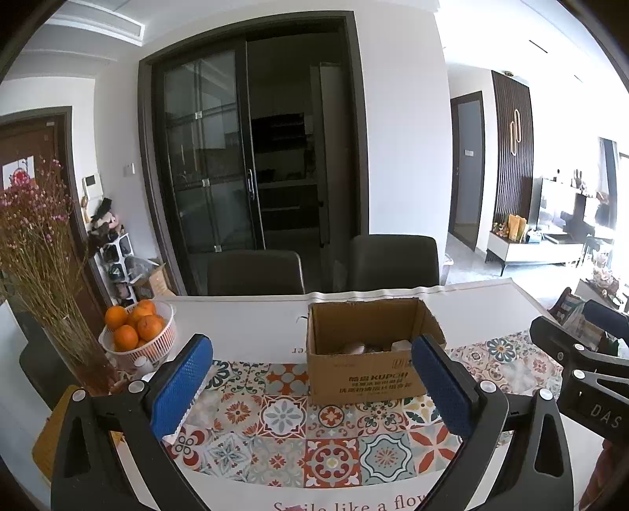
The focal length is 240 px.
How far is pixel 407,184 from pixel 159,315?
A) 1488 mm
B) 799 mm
A
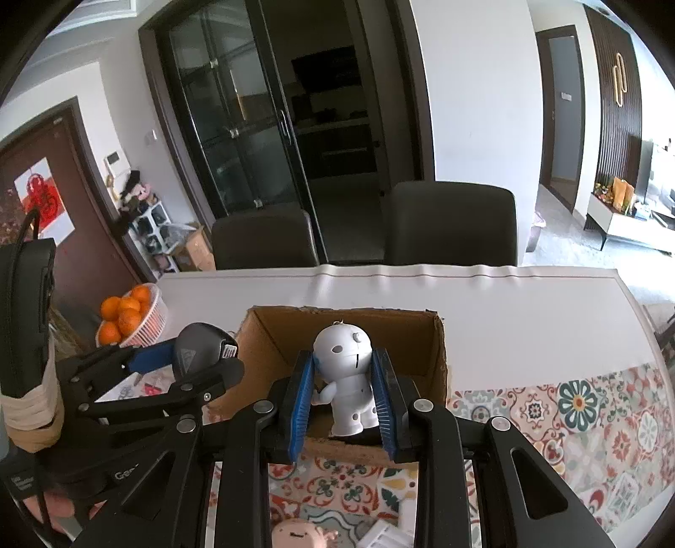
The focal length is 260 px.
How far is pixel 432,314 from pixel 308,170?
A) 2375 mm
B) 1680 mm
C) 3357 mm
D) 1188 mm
C
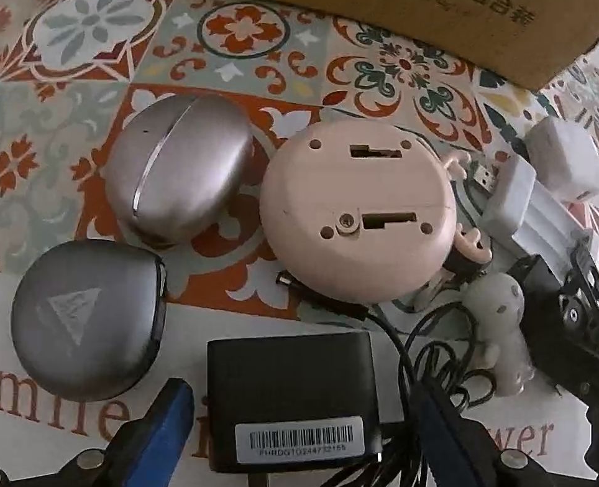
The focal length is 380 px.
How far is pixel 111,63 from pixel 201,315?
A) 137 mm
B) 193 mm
A
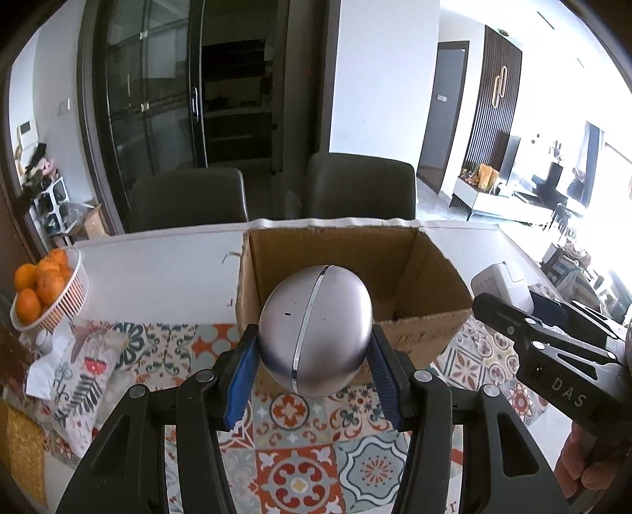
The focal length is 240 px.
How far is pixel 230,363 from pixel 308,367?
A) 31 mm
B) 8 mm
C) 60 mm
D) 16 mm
A
